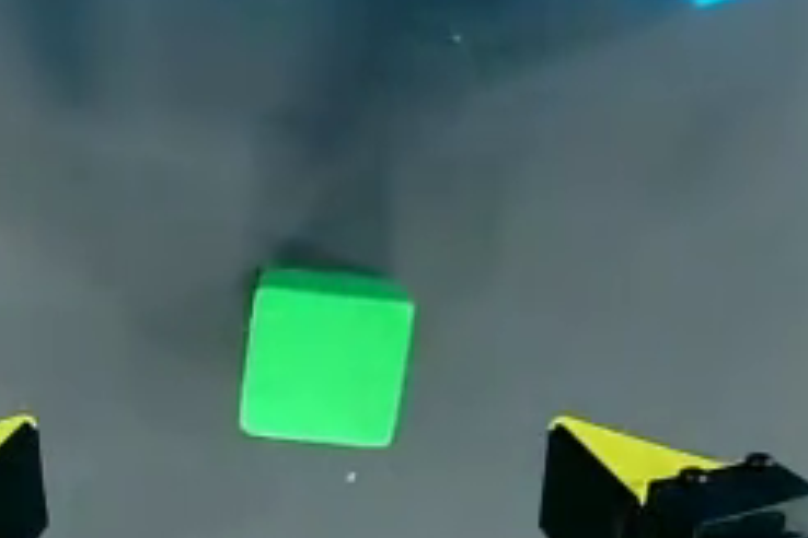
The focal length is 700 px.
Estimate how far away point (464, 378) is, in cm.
15.4
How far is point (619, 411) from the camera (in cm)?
15.5
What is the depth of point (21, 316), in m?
0.154
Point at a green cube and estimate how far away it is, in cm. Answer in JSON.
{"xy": [326, 362], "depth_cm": 12.6}
